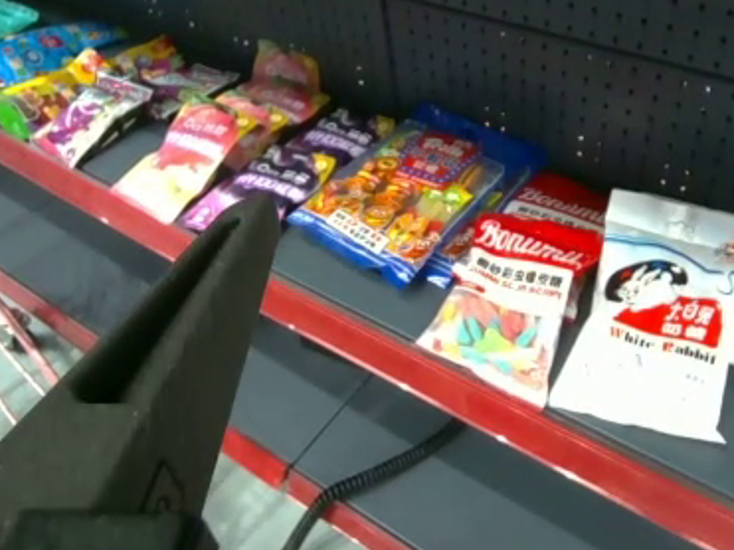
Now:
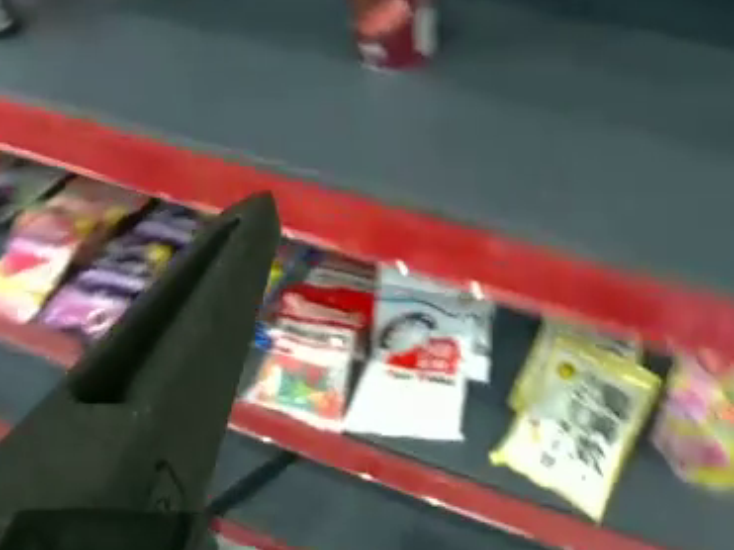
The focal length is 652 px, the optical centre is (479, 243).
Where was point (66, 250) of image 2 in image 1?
[221, 149]
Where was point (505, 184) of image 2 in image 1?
out of view
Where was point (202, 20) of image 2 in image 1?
out of view
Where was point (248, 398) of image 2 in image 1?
[416, 343]
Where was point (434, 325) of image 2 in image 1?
[685, 280]
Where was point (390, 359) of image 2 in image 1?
[622, 316]
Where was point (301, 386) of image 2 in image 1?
[494, 338]
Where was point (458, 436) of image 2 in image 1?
[714, 436]
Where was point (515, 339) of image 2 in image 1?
out of view
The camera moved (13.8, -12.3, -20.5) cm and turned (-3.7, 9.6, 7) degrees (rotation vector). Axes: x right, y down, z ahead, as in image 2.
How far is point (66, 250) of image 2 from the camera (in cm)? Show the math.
In image 1: (221, 149)
Lens distortion: small
Without the rotation = (221, 149) rotated by (3.7, -9.6, -7) degrees = (67, 138)
Disparity in y = 138 − 250 = -112 px
Pixels from centre = 138 − 243 = -105 px
Depth = (focal length × move down − pixels from centre × move ahead) / disparity = (652 × (-12.3) − (-105) × (-20.5)) / (-112) = (-8019.6 − 2152.5) / (-112) = -10172.1 / (-112) = 90.8 cm
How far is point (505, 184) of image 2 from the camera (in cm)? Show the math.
In image 1: out of view, so can't triangulate
Depth ≈ 44.2 cm
